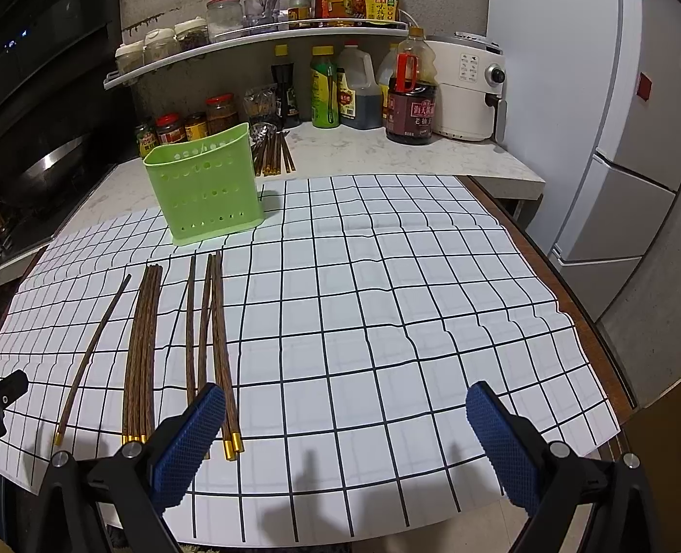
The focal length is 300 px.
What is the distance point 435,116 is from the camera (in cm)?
67.3

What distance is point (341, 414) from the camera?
0.719 ft

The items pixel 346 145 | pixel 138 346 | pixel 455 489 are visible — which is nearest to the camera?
pixel 455 489

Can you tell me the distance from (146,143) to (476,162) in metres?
0.90

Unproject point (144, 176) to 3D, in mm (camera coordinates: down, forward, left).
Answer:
(-271, 625, 505)

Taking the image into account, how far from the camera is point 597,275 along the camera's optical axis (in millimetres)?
589

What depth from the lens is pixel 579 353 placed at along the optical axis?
24.4 cm

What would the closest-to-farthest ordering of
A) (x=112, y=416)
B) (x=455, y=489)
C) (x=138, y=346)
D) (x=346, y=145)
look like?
(x=455, y=489)
(x=112, y=416)
(x=138, y=346)
(x=346, y=145)

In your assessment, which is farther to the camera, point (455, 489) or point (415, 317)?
point (415, 317)

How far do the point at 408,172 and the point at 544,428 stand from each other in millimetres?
477

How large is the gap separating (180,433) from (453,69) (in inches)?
31.50

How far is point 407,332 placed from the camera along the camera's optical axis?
10.77 inches

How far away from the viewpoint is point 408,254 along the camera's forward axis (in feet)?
1.17

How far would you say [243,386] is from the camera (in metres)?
0.24

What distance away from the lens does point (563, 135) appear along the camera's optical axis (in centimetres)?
48.5

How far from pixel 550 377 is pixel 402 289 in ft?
0.60

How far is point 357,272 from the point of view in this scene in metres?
0.33

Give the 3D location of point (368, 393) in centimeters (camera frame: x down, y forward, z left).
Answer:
(9.5, 23.2, -2.3)

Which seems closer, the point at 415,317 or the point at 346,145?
the point at 415,317

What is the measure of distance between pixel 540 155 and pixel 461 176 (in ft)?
0.93

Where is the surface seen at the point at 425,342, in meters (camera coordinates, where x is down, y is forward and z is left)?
(0.060, 0.265, -0.078)

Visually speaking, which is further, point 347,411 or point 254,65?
point 254,65

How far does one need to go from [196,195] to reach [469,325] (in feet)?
1.18
